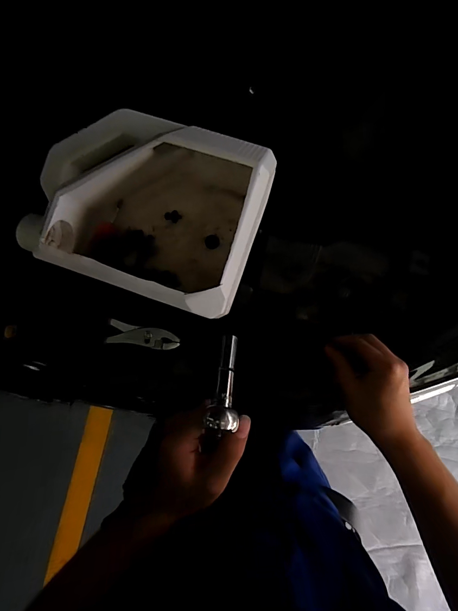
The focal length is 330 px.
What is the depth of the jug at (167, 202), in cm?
41.6
